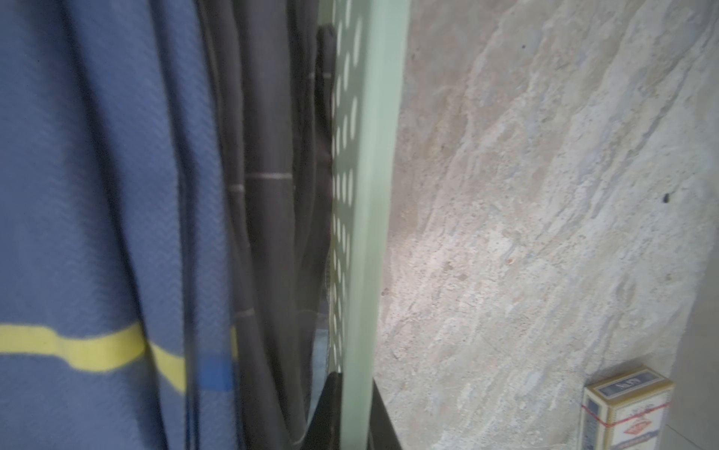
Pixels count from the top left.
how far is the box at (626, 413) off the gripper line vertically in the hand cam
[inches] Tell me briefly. 4.8 inches down in the wrist view.
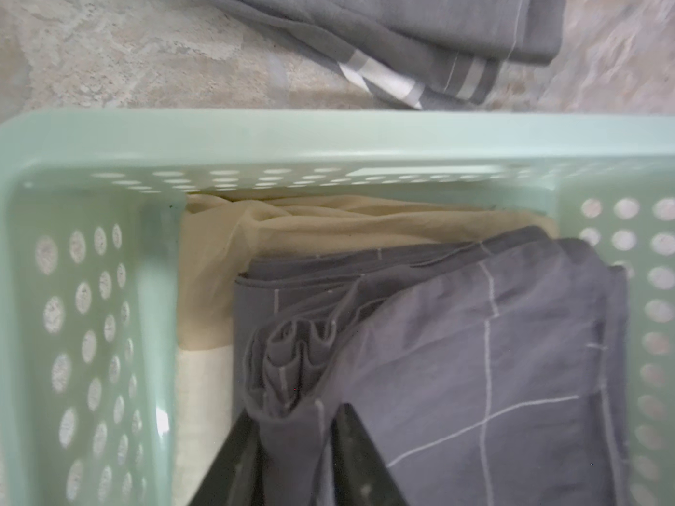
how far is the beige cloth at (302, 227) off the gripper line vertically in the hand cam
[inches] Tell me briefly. 1.0 inches up in the wrist view.
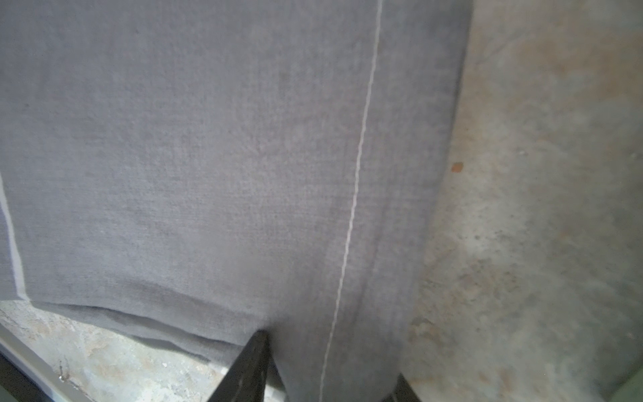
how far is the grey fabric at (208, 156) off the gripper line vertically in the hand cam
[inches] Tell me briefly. 2.6 inches up in the wrist view.
